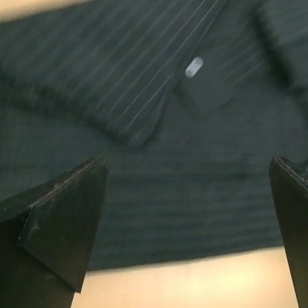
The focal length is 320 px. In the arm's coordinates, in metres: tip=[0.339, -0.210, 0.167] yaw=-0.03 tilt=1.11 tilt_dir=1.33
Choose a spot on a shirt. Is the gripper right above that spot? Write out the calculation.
Shirt: pixel (182, 116)
Where the gripper would land: (127, 174)
Offset right in the picture: about 0.052 m
Offset up in the picture: about 0.058 m
Picture right, in the arm's axes = (cos(yaw), sin(yaw)) = (cos(-0.03), sin(-0.03)) = (1.000, -0.030)
Picture up, in the arm's axes = (-sin(yaw), cos(yaw)) = (0.030, 1.000)
Move = offset right * picture right + offset up * picture up = 0.052 * (1.000, -0.030) + 0.058 * (0.030, 1.000) = (0.054, 0.056) m
Goal = tip + move = (0.339, -0.210) + (0.054, 0.056) = (0.393, -0.154) m
Length of the move = sqrt(0.054^2 + 0.056^2) = 0.078 m
Lined up (within 0.02 m)? 0.078 >= 0.02, so no
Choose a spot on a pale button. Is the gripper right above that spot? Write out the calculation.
Pale button: pixel (194, 66)
Where the gripper would land: (127, 174)
Offset right in the picture: about 0.063 m
Offset up in the picture: about 0.111 m
Picture right, in the arm's axes = (cos(yaw), sin(yaw)) = (cos(-0.03), sin(-0.03)) = (1.000, -0.030)
Picture up, in the arm's axes = (-sin(yaw), cos(yaw)) = (0.030, 1.000)
Move = offset right * picture right + offset up * picture up = 0.063 * (1.000, -0.030) + 0.111 * (0.030, 1.000) = (0.066, 0.109) m
Goal = tip + move = (0.339, -0.210) + (0.066, 0.109) = (0.405, -0.101) m
Length of the move = sqrt(0.066^2 + 0.109^2) = 0.127 m
Lined up (within 0.02 m)? 0.127 >= 0.02, so no
